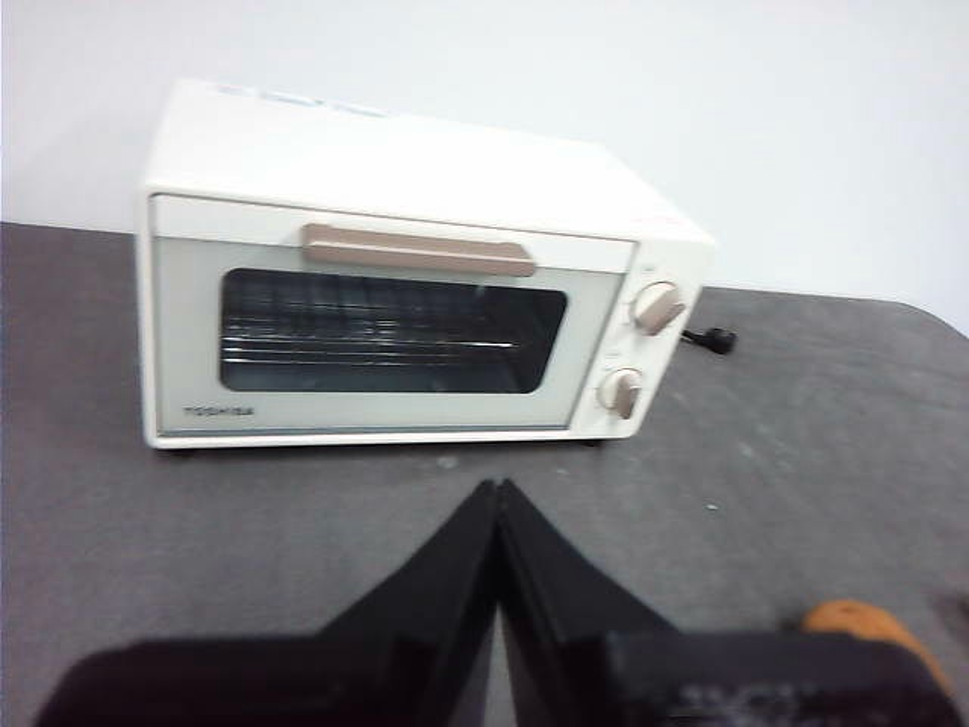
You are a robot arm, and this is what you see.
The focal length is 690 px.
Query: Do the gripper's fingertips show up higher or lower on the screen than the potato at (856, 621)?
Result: In the photo, the gripper's fingertips appear higher than the potato at (856, 621).
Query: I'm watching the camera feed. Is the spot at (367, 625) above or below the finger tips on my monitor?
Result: The spot at (367, 625) appears below the finger tips in the photo.
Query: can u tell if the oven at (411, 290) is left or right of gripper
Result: Left.
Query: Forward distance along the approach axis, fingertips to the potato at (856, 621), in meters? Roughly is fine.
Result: Roughly 0.23 m ahead of the tips.
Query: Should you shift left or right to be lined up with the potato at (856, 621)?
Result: It's right for the potato at (856, 621).
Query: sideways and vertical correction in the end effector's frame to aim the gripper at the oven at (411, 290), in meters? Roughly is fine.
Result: You'd move 0.05 m to the left and 0.04 m down.
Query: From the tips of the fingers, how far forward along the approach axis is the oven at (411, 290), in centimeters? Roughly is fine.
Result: Around 32 cm to go.
